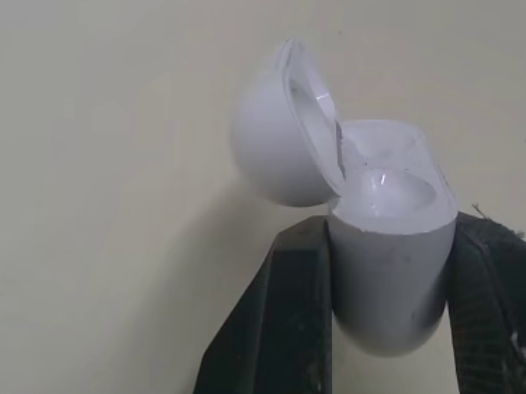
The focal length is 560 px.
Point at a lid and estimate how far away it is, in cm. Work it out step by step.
Pixel: (284, 130)
Opposite edges: (267, 59), (301, 205)
Size in pixels = sqrt((301 - 267)^2 + (205 - 59)^2) = 150 px
Physical size: about 2.4 cm
Depth = focal length * physical size / size in pixels = 560 * 2.4 / 150 = 9.0 cm
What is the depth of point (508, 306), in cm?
6.7
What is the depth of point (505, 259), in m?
0.073
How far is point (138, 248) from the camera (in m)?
0.144
